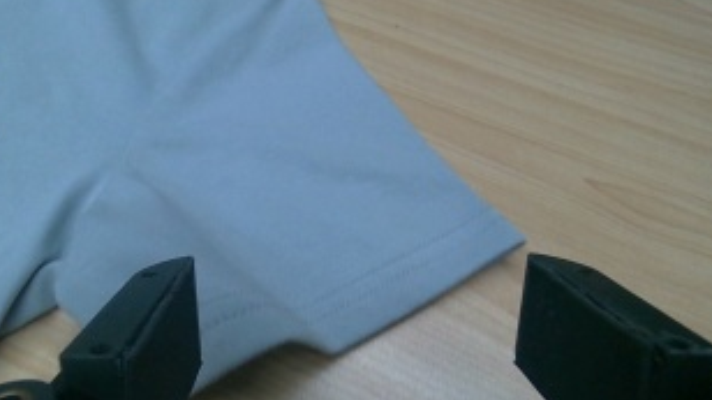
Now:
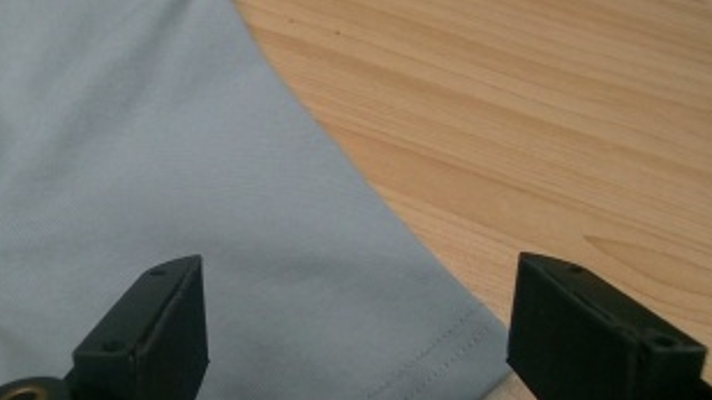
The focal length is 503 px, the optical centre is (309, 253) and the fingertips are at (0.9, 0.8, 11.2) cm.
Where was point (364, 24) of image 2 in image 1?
[419, 21]
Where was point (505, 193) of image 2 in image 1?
[521, 144]
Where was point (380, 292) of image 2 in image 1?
[414, 196]
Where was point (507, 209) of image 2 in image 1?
[521, 154]
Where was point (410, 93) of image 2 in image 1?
[451, 71]
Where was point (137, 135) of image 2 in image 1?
[244, 81]
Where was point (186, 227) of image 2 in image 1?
[275, 141]
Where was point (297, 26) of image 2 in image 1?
[365, 20]
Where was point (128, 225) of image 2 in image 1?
[235, 136]
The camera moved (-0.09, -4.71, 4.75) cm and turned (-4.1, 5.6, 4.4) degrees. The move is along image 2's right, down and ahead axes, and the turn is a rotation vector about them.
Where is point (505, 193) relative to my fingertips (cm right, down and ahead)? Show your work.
Match in image 1: (521, 144)
Lens distortion: small
With the camera's turn undone = (521, 144) rotated by (4.1, -5.6, -4.4) degrees = (459, 96)
Shift in y = 96 - 193 = -97 px
Pixels from centre = 96 - 253 = -157 px
Depth = (focal length * move down - pixels from centre * move ahead) / shift = (503 * (-4.71) - (-157) * 4.75) / (-97) = (-2369.13 - (-745.75)) / (-97) = -1623.38 / (-97) = 16.7 cm
Right of the camera = (x - centre x) * depth / focal length = (505 - 309) * 16.7 / 503 = 6.5 cm
Down from the camera = (y - centre y) * depth / focal length = (193 - 253) * 16.7 / 503 = -2.0 cm
Offset = (right, down, depth) - fingertips = (6.5, -2.0, 16.7) - (0.9, 0.8, 11.2) = (5.6, -2.8, 5.5) cm
Would closing now pinch that exact spot? no
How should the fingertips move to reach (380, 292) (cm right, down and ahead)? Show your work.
Match in image 1: (414, 196)
Lens distortion: small
With the camera's turn undone = (414, 196) rotated by (4.1, -5.6, -4.4) degrees = (358, 154)
Shift in y = 154 - 292 = -138 px
Pixels from centre = 154 - 253 = -99 px
Depth = (focal length * move down - pixels from centre * move ahead) / shift = (503 * (-4.71) - (-99) * 4.75) / (-138) = (-2369.13 - (-470.25)) / (-138) = -1898.88 / (-138) = 13.8 cm
Right of the camera = (x - centre x) * depth / focal length = (380 - 309) * 13.8 / 503 = 1.9 cm
Down from the camera = (y - centre y) * depth / focal length = (292 - 253) * 13.8 / 503 = 1.1 cm
Offset = (right, down, depth) - fingertips = (1.9, 1.1, 13.8) - (0.9, 0.8, 11.2) = (1.0, 0.3, 2.6) cm
Would closing now pinch that exact spot? no
